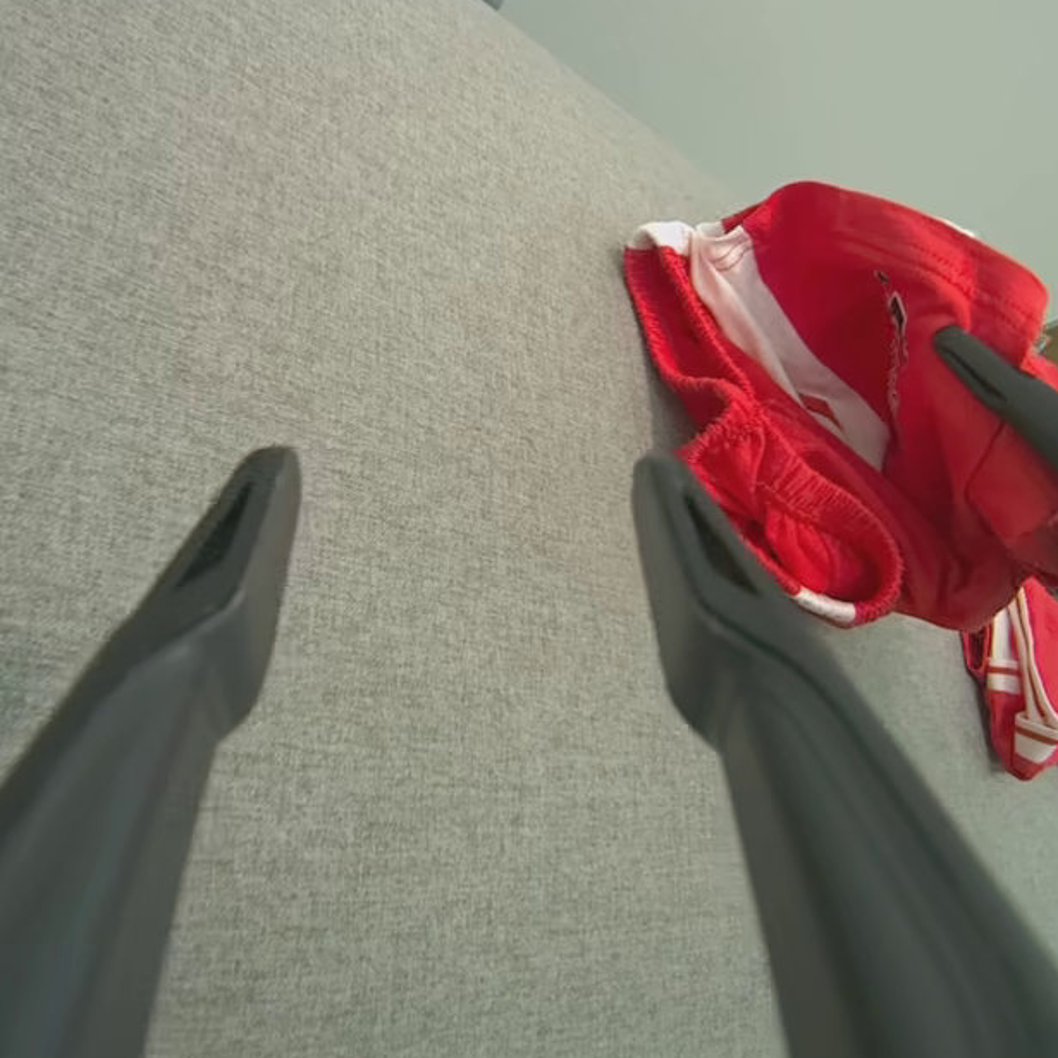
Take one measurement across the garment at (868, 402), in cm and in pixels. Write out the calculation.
Actual size ≈ 17.6 cm
Edge pixels: (805, 184), (933, 622)
Size in the image = √((933 - 805)² + (622 - 184)²) = 456 px
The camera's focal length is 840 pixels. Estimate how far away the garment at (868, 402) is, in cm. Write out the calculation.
Distance = focal length · actual size / size in the image = 840 · 17.6 / 456 = 32.4 cm
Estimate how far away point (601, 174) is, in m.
0.365
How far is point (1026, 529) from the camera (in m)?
0.290
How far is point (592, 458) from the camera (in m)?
0.274
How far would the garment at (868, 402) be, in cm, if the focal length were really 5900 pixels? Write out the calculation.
Distance = focal length · actual size / size in the image = 5900 · 17.6 / 456 = 227.7 cm
